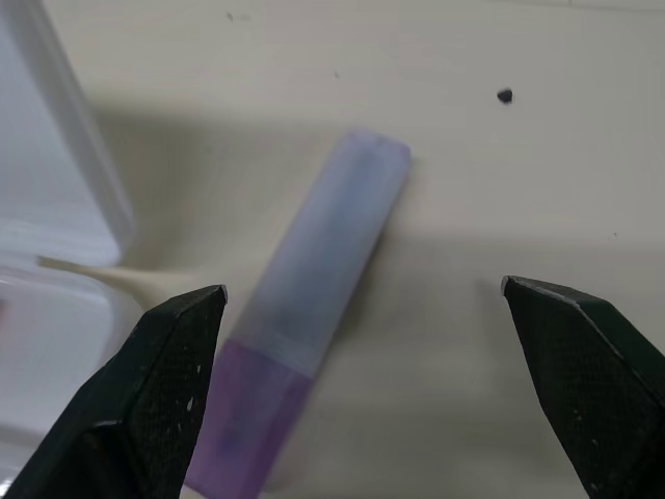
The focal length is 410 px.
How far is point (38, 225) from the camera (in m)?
0.12
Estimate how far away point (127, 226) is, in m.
0.12
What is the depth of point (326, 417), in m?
0.12
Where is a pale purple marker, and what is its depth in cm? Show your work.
Pixel: (312, 312)
Edge pixels: (251, 294), (332, 334)
Size in the image = sqrt((332 - 251)**2 + (334 - 294)**2) = 90 px
True size ~ 2.8 cm
Depth = focal length * true size / size in the image = 410 * 2.8 / 90 = 12.8 cm
